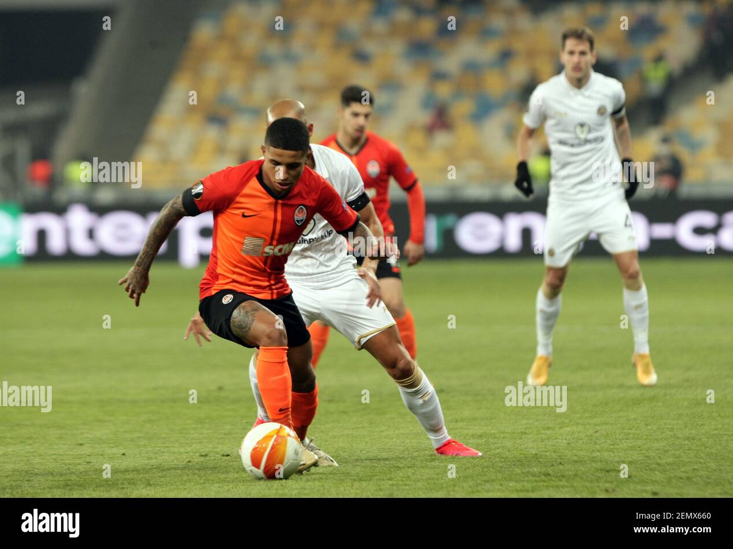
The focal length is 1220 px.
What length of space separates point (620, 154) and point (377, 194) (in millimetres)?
1754

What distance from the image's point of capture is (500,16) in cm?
2536

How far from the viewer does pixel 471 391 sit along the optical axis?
8.05 m

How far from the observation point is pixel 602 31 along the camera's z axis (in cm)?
2453

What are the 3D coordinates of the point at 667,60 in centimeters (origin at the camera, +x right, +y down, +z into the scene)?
(583, -416, 2360)

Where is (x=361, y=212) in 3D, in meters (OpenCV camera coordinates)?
(-0.03, -0.31, 5.98)

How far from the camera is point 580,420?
6.79m

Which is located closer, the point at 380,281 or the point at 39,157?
the point at 380,281

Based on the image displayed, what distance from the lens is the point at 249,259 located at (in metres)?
5.44

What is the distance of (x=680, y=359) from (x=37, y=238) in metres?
12.3

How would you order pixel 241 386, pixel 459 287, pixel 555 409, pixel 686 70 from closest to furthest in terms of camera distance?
pixel 555 409 < pixel 241 386 < pixel 459 287 < pixel 686 70

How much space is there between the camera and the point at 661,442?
6055 mm

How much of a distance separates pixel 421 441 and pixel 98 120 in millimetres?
21037

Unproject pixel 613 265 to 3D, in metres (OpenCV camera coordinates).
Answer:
(3.66, -0.13, 17.99)

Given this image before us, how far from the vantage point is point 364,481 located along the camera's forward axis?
5195mm

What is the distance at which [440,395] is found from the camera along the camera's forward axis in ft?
26.0

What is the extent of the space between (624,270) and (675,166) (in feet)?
37.0

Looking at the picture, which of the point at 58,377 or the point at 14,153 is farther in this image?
the point at 14,153

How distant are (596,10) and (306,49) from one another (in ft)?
19.8

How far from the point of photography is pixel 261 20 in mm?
25906

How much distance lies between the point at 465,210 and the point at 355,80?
772 cm
